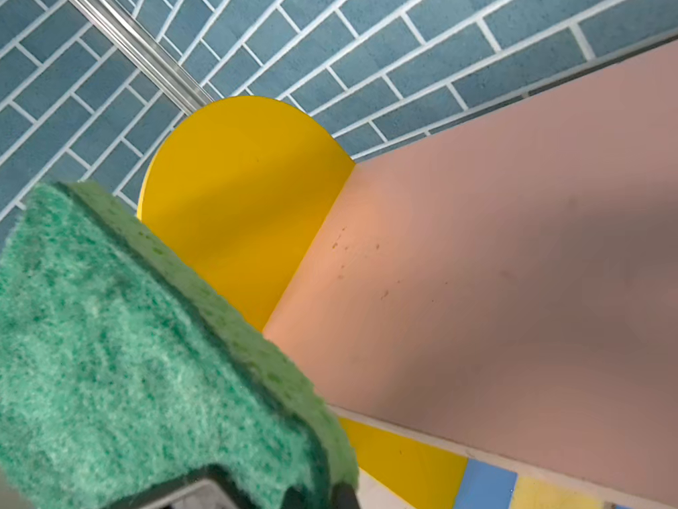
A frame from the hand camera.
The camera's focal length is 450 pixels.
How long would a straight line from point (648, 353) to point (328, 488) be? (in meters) ~0.116 meters
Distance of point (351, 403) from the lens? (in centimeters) ~22.4 centimeters
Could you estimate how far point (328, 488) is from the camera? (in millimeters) ~88 millimeters
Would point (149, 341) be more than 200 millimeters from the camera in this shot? no
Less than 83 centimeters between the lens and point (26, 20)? yes
